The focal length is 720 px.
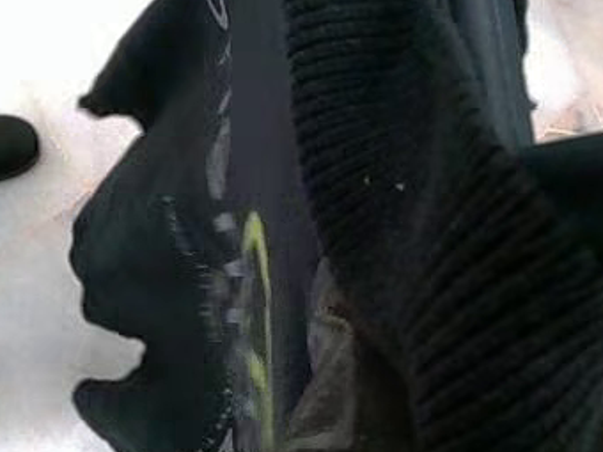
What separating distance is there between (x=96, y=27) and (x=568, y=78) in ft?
1.892

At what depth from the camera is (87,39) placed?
0.743 m

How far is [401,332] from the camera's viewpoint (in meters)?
0.063

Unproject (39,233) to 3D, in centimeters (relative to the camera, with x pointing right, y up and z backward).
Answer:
(-25.3, -0.7, -70.5)

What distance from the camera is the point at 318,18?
0.247 feet

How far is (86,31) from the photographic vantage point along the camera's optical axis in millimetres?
745

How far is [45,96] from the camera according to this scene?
0.725 metres

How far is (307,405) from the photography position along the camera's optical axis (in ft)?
0.223

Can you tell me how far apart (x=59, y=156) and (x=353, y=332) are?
2.286ft

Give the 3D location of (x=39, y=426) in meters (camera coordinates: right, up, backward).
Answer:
(-0.244, -0.188, -0.682)

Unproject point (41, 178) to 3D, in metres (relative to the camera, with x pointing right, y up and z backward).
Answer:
(-0.254, 0.046, -0.711)

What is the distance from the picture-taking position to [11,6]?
73.4 centimetres

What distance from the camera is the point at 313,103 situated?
0.245ft

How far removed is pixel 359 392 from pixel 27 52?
74.7 cm

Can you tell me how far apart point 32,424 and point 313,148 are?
68.4cm

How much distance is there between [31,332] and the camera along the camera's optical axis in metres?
0.691
